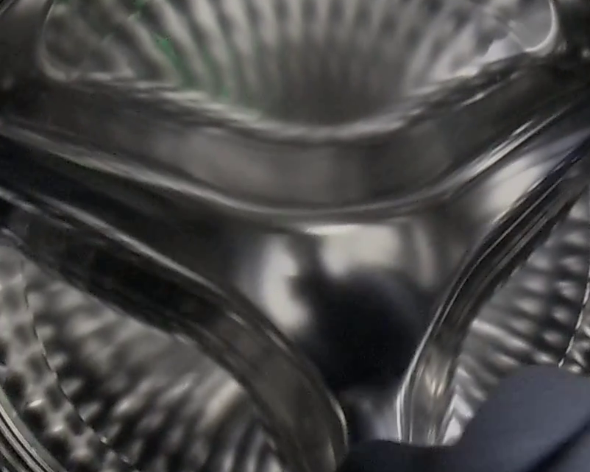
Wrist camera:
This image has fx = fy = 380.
Query: what is distance between point [540, 267] and the steel drum seen at [280, 70]
Answer in centimeters.
Result: 18.3 centimetres
Query: what depth is the steel drum seen at [280, 70] at
Answer in centimeters.
Result: 18.3 centimetres
Query: Estimate the real-world distance between point [248, 155] and point [232, 376]. Answer in centimeters.
Result: 10.8 centimetres
Query: Could you estimate how far point [248, 155] is from the camera (centimeters)?
Result: 18.4 centimetres
Query: Please tell me the depth of point [488, 177] as seen from the camera. Answer in centimeters.
Result: 18.3 centimetres
Query: If I'm looking through this camera, how far away is point [505, 140] (centimeters)?
Result: 18.5 centimetres
Query: From the camera, how far is point [431, 42] (centimeters)?
Result: 18.9 centimetres
